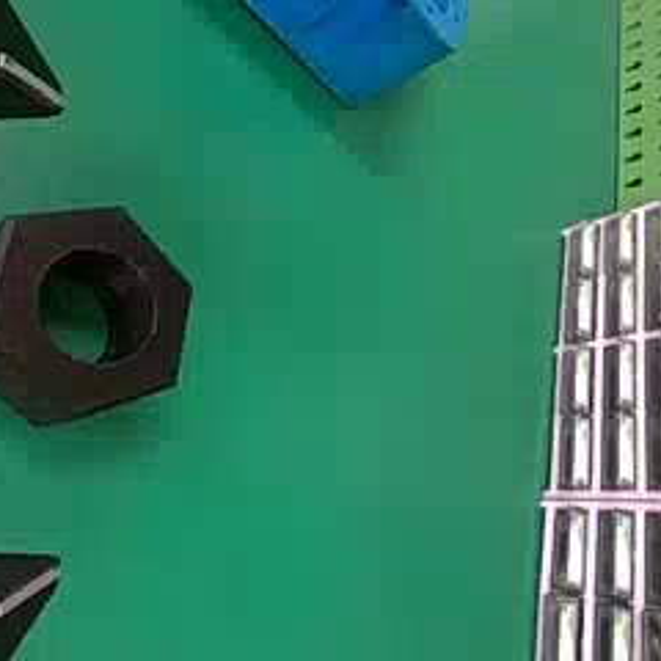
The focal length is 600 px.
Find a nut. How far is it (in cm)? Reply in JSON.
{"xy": [89, 243], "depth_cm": 25.0}
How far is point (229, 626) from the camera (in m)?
0.327
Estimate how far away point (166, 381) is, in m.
0.267
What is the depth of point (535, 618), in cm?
54.7
